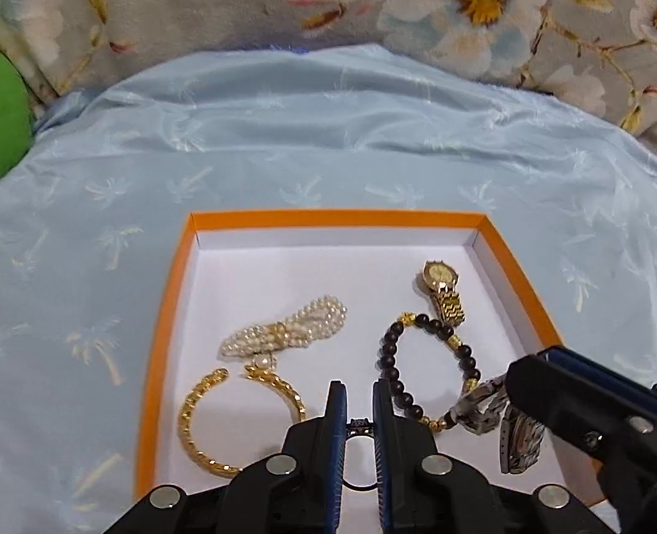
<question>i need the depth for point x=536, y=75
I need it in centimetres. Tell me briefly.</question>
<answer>45.7 cm from the camera.</answer>
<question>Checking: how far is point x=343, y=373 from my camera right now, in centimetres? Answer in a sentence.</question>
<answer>I'd estimate 19.3 cm.</answer>
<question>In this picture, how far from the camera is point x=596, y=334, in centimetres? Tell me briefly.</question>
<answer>Roughly 22.0 cm from the viewpoint.</answer>
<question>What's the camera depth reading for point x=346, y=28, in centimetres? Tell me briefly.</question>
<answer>41.0 cm or so.</answer>
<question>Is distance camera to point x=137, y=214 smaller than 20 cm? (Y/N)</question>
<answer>N.</answer>
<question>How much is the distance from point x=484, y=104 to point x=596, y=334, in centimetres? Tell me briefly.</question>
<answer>Estimated: 29.0 cm.</answer>
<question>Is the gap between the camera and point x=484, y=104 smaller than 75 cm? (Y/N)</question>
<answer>Y.</answer>
